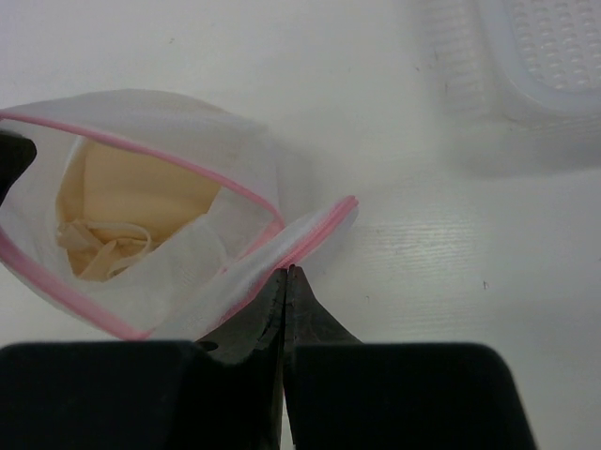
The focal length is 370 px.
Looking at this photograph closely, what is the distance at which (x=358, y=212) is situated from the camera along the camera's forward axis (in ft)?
1.007

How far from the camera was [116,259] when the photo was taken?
0.267 m

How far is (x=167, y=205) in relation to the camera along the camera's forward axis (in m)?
0.274

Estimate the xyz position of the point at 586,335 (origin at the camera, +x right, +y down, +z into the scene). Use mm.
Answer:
(207, 78, 267)

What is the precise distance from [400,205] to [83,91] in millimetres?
333

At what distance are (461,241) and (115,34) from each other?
1.278 ft

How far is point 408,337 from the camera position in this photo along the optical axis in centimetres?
28.7

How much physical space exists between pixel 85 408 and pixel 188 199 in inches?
10.04

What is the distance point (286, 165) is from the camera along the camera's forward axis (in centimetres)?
32.3

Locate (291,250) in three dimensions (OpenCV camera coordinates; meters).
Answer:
(-0.005, 0.010, 0.166)

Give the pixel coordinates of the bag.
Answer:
[235,150]

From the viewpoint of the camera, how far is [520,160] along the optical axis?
291mm

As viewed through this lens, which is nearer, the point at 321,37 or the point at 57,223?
the point at 57,223

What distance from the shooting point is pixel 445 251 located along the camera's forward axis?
11.46 inches

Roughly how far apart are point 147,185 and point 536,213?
0.295m

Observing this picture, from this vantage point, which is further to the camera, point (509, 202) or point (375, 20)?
point (375, 20)

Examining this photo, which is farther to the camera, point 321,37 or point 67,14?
point 67,14

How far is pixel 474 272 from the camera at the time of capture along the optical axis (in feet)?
0.936
